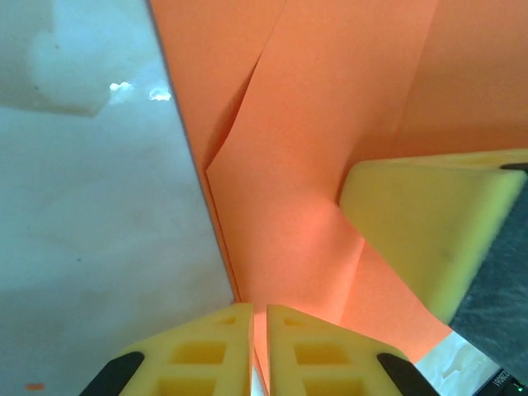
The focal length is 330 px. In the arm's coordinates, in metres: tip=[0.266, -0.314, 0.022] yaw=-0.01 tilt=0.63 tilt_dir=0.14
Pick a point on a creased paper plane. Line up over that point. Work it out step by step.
Creased paper plane: at (313, 165)
Where the gripper would land: (247, 306)
Error right in the picture ≈ 0.024 m
Error up in the picture ≈ 0.040 m
Picture right, in the arm's axes = (cos(yaw), sin(yaw)) = (cos(-0.01), sin(-0.01)) = (1.000, -0.010)
Picture up, in the arm's axes = (-sin(yaw), cos(yaw)) = (0.010, 1.000)
Move = error right × picture right + error up × picture up = 0.024 × (1.000, -0.010) + 0.040 × (0.010, 1.000) = (0.024, 0.040) m
Target = tip + move = (0.266, -0.314) + (0.024, 0.040) = (0.290, -0.274) m
Distance to move = √(0.024² + 0.040²) = 0.047 m
Lined up already (within 0.02 m)? 0.047 ≥ 0.02, so no
